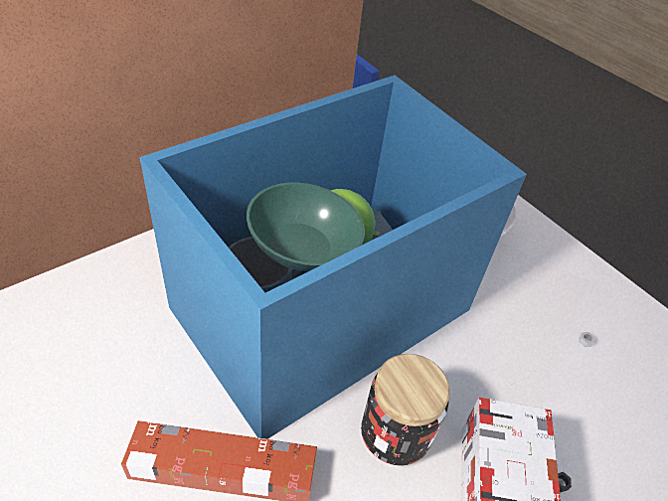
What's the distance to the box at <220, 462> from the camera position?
53.5 cm
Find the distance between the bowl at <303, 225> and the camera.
60.6 cm
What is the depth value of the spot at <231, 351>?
54.0 cm
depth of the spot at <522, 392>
65.0 cm
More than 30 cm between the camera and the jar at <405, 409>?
yes
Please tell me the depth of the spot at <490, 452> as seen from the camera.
52.4 cm
